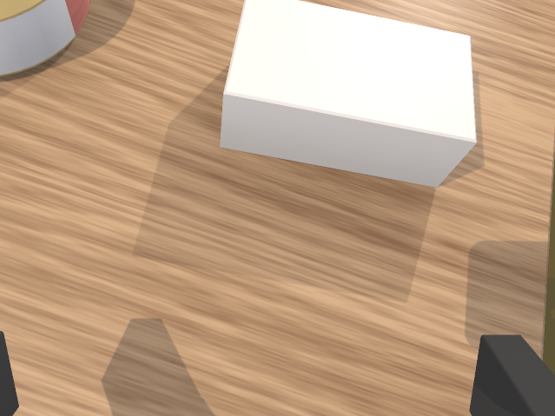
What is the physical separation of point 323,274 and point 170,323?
58 millimetres

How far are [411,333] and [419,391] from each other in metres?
0.020

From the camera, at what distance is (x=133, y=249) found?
18.2 centimetres

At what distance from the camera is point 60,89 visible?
0.207 m

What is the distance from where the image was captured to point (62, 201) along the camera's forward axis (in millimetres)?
186

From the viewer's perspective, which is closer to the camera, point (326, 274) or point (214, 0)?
point (326, 274)

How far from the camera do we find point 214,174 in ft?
0.656

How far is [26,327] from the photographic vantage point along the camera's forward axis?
16.5cm

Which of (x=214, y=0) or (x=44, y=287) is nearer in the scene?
(x=44, y=287)

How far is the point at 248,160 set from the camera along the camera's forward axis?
0.672ft

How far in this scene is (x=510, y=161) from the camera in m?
0.223

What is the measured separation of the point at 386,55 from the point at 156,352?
0.136 metres

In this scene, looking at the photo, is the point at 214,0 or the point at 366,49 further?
the point at 214,0

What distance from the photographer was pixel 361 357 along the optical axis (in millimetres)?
176

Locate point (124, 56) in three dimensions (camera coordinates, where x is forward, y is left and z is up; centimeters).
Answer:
(21.9, 6.6, 6.6)

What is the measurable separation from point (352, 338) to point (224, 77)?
0.123m

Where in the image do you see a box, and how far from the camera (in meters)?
(349, 91), 0.182 meters

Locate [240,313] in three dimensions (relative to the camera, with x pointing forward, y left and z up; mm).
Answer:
(177, 13, -37)
